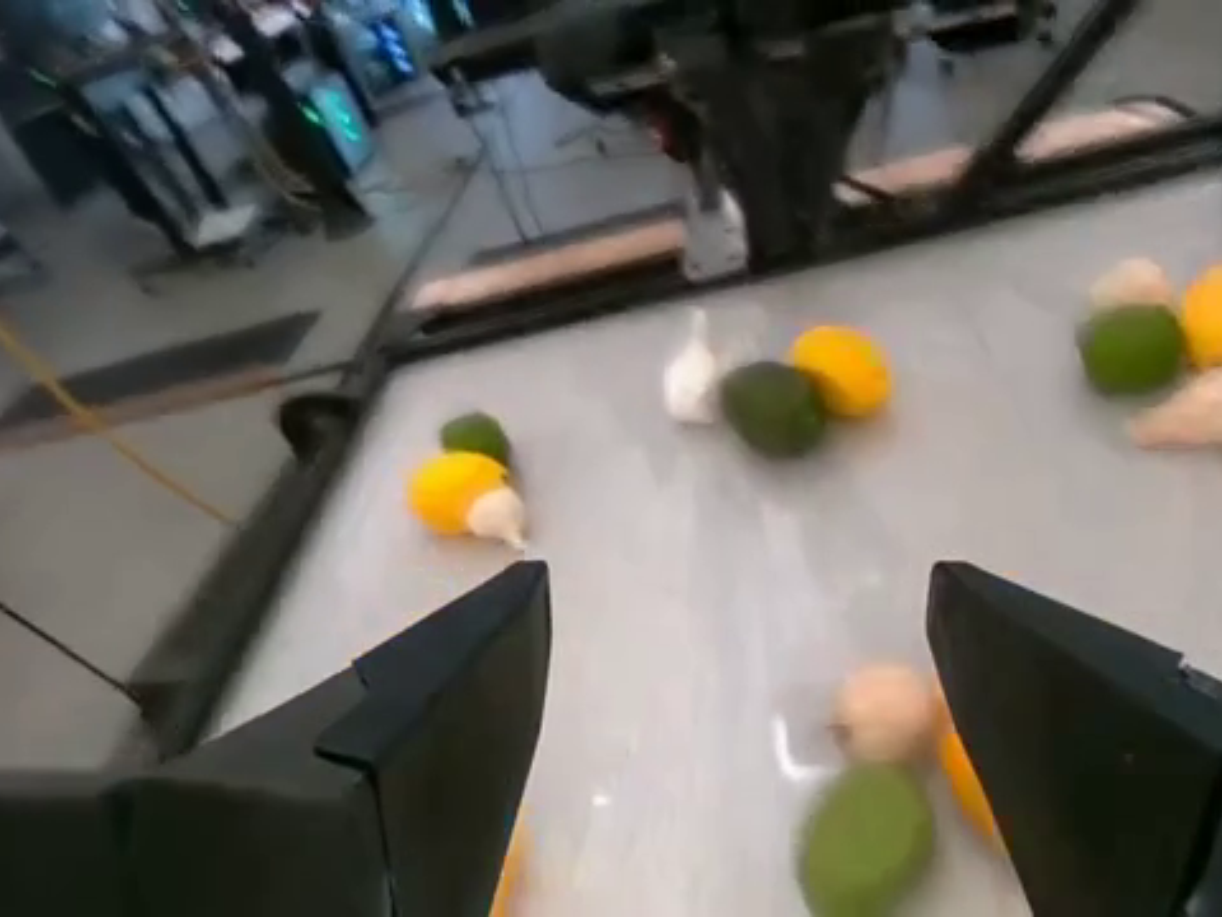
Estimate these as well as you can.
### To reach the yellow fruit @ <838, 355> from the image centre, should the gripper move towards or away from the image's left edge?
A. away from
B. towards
A

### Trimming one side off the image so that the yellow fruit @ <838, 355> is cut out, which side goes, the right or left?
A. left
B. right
B

